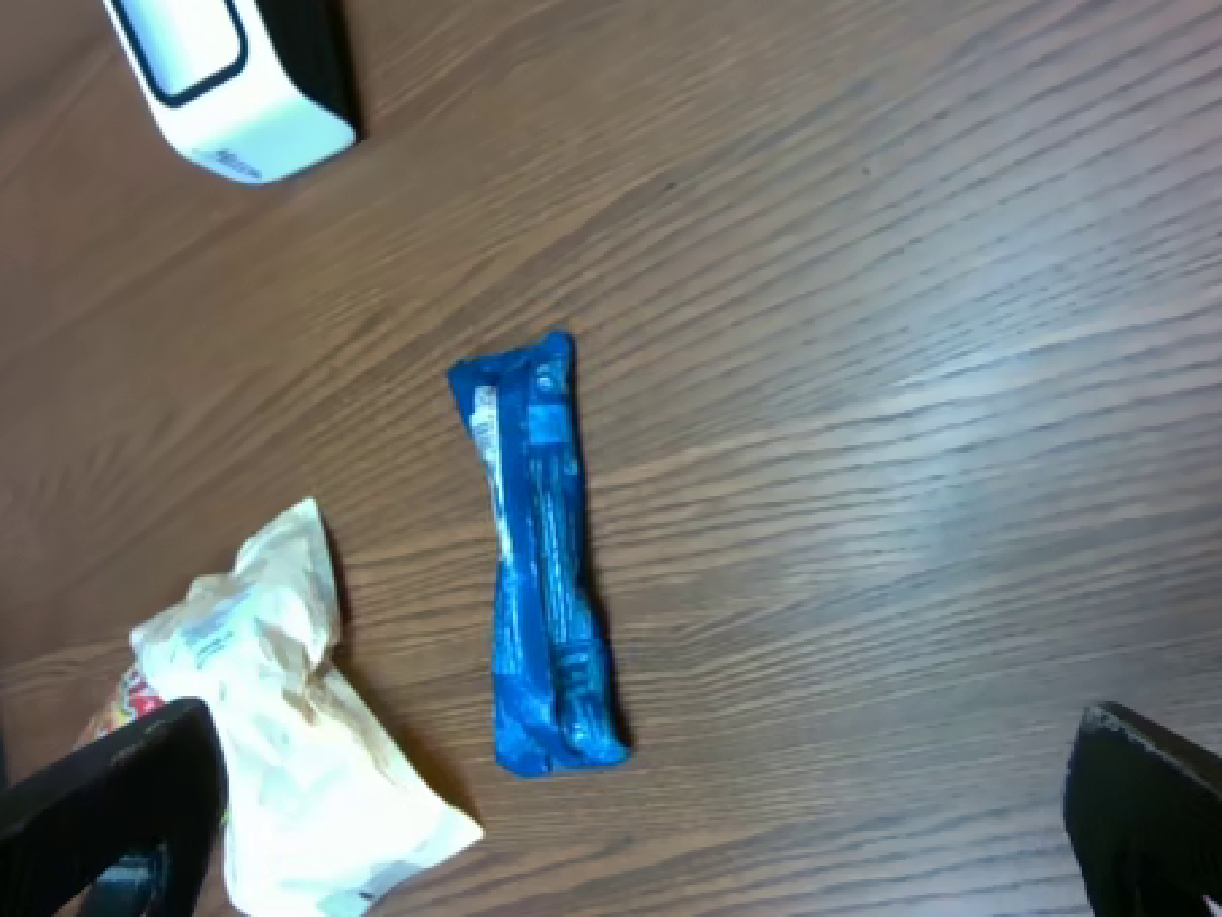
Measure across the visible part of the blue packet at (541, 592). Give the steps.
Real span ≈ 19.5 cm
Endpoints: (508, 353), (566, 769)
Apparent span = √((566 - 508)² + (769 - 353)²) = 420 px
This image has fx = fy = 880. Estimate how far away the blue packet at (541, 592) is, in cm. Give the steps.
Distance from the camera = focal length × real span / apparent span = 880 × 19.5 / 420 = 40.9 cm
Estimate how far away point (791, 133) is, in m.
0.36
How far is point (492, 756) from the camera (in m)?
0.43
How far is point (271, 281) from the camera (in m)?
0.50
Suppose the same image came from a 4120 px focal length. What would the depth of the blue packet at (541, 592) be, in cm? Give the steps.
Distance from the camera = focal length × real span / apparent span = 4120 × 19.5 / 420 = 191.3 cm
